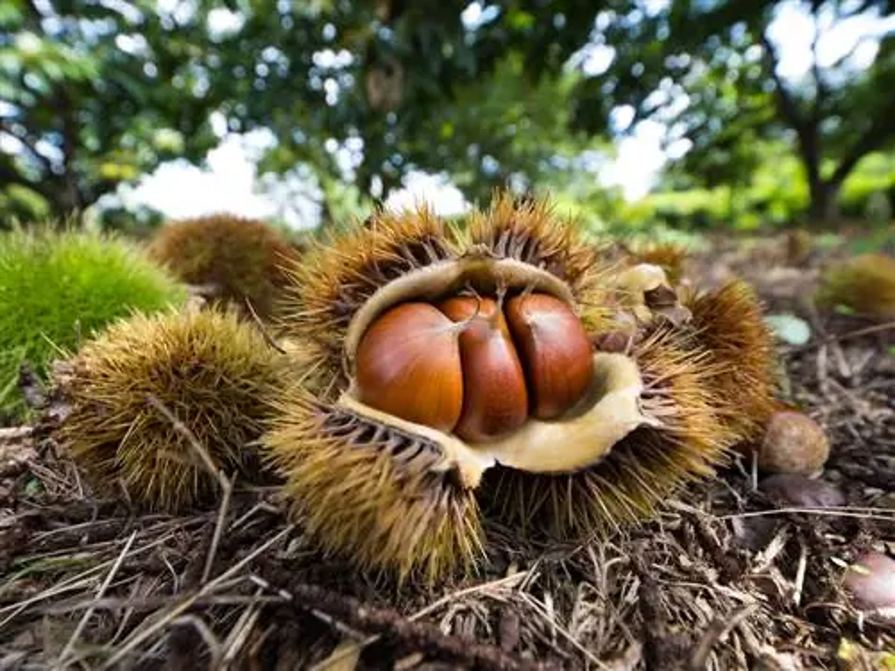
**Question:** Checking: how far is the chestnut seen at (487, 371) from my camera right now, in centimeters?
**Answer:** 20.2 centimeters

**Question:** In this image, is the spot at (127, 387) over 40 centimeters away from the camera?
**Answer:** no

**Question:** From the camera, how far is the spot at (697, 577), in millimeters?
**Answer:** 206 millimeters

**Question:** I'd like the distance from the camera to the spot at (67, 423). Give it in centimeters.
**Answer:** 21.6 centimeters

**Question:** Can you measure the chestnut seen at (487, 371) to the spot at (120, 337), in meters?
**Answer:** 0.085 meters

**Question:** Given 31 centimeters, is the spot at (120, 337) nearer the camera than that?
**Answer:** yes

